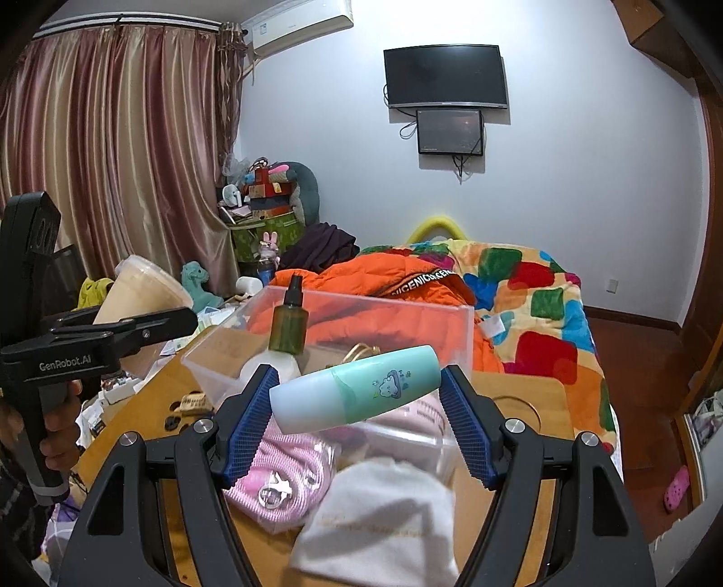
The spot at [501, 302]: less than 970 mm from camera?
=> yes
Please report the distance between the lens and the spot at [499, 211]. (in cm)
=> around 150.7 cm
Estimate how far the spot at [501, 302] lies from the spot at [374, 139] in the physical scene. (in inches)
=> around 55.8 in
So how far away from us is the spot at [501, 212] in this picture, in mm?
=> around 1505 mm
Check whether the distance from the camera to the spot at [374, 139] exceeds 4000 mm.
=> no
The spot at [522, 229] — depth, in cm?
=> around 148.8 cm
